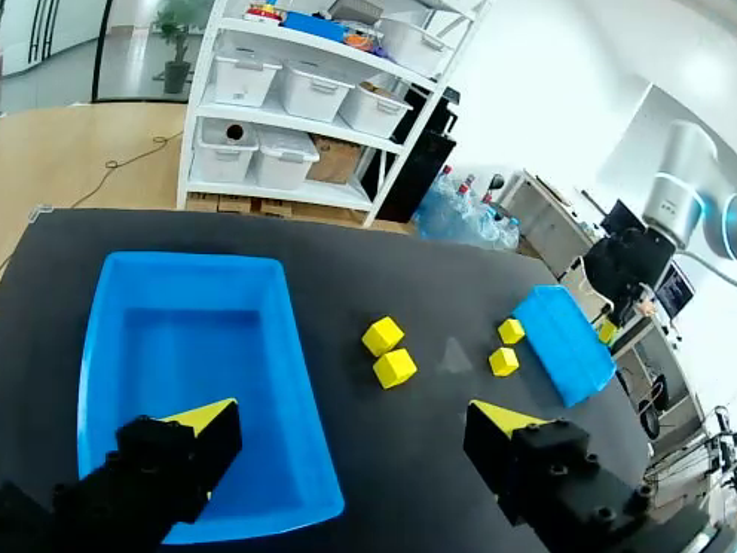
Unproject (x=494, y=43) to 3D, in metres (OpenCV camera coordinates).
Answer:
(0.959, -1.743, 1.721)

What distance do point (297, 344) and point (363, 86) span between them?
157.5 centimetres

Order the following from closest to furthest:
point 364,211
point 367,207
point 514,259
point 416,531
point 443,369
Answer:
1. point 416,531
2. point 443,369
3. point 514,259
4. point 367,207
5. point 364,211

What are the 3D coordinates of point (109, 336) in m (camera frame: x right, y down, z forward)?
(-0.215, 0.048, 0.191)

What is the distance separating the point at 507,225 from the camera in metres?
1.966

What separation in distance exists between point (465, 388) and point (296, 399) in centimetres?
24.4

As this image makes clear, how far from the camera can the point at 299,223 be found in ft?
1.518

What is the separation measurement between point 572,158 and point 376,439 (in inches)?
143.98

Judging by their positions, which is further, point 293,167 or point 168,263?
point 293,167

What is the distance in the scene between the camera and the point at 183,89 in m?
2.083

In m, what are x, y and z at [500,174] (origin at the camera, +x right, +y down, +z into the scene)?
(1.175, -0.912, 2.517)

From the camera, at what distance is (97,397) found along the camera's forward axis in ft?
0.475

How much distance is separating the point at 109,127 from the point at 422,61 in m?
2.192

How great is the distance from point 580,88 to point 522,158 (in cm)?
104.7

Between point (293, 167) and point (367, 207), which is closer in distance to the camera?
point (293, 167)

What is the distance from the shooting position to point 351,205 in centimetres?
175.5

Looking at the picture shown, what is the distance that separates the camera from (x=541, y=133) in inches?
95.56

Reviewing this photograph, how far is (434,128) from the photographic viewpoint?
1.736 m

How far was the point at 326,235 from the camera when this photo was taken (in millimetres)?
469

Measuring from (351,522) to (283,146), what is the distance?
1.499 meters

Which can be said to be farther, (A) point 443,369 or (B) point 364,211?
(B) point 364,211

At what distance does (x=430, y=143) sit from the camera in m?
1.720

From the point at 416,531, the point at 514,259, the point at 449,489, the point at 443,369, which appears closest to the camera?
the point at 416,531
